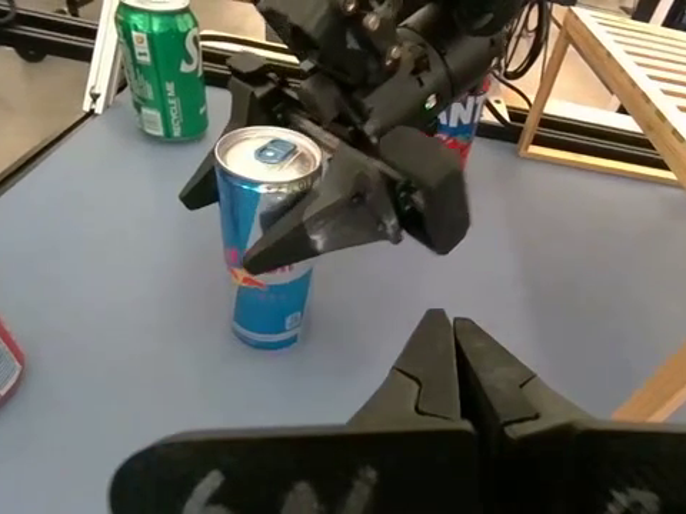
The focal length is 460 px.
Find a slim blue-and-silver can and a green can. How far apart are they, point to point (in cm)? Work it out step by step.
Slim blue-and-silver can: pixel (267, 156), depth ≈ 23.5 cm
Green can: pixel (156, 22), depth ≈ 37.7 cm
Gap across the image ≈ 19.7 cm
Depth gap = 37.7 - 23.5 = 14.2 cm
Distance = sqrt(gap across the image^2 + depth gap^2) = sqrt(19.7^2 + 14.2^2) = 24.3 cm
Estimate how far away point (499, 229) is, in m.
0.455
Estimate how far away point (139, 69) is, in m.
0.398
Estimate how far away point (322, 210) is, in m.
0.225
